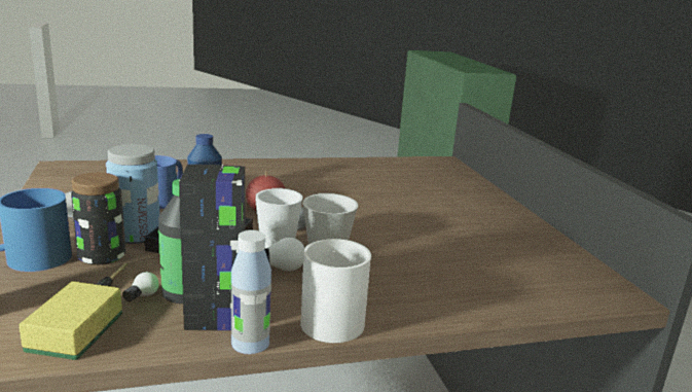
- Which one is deeper in the image, the box located at <210, 242> or the bulb located at <286, 254>?
- the bulb
- Which one is deeper in the image, point <104, 207> or the sponge located at <71, 321>?
- point <104, 207>
- Which one is deeper in the image, point <330, 199> or point <227, 256>?
- point <330, 199>
- Which one is deeper in the image, point <623, 387> or point <261, 340>?
- point <623, 387>
- Q: distance between the bulb located at <286, 254> and the box located at <210, 242>? Roughly is fine.
- 19 centimetres
- How far away does point <278, 226> sit from the point where this was shot? Roughly is fine.
- 92 centimetres
- Determine the distance from the sponge located at <71, 321> to point <261, 340>. Roughly is fine.
- 21 centimetres
- Using depth, how far is point <348, 202> from point <623, 387>? Roughly is fine.
- 54 centimetres
